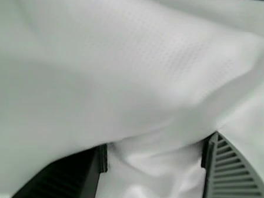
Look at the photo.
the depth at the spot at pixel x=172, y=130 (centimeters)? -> 14.9 centimeters.
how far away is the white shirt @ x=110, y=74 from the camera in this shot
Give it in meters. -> 0.134 meters.
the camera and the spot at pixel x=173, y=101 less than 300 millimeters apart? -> Yep.
